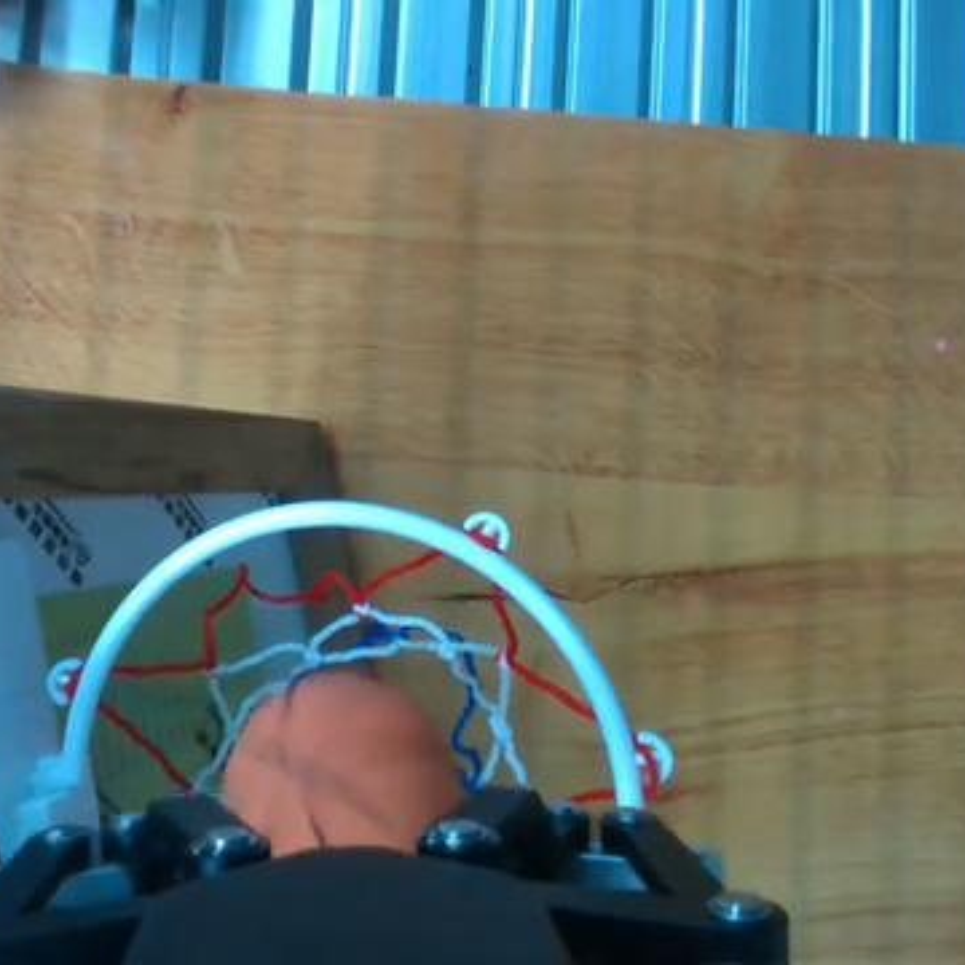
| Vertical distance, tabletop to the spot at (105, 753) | 19 centimeters |
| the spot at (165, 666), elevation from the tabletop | 17 centimeters |
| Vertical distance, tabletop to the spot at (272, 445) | 5 centimeters |
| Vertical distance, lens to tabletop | 52 centimeters |
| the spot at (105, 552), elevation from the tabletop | 15 centimeters |
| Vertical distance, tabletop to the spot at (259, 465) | 6 centimeters |
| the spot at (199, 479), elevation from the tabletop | 10 centimeters |
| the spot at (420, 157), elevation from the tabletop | 0 centimeters |
